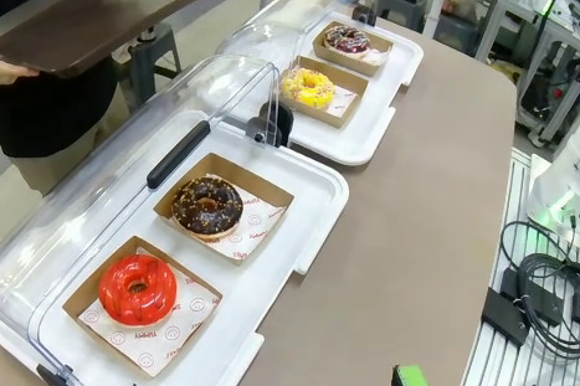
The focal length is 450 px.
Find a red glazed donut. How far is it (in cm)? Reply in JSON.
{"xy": [138, 286], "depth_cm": 51.8}
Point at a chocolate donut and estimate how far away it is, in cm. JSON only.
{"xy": [208, 205], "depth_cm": 58.7}
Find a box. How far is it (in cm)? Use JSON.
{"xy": [379, 44], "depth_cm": 84.9}
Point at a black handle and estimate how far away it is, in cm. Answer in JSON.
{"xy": [199, 132], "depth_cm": 42.0}
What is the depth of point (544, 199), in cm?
82.9
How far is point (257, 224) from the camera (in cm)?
60.0
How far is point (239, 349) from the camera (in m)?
0.50
